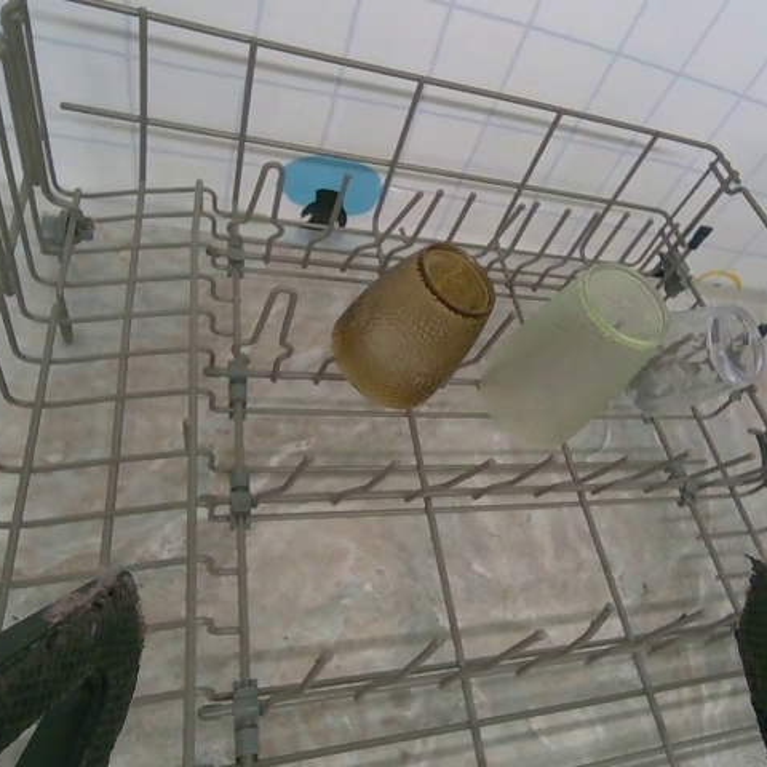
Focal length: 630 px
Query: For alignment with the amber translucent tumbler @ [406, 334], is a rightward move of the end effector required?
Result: no
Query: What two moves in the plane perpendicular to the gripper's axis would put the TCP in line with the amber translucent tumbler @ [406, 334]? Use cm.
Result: left: 1.7 cm; down: 5.5 cm
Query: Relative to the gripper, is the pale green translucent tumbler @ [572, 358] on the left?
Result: no
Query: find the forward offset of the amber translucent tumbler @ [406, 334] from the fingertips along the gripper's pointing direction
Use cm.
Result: 23.7 cm
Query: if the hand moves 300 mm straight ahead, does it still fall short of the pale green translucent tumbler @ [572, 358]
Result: no
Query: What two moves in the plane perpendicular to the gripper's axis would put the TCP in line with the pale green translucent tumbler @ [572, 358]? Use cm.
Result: right: 7.7 cm; down: 7.8 cm
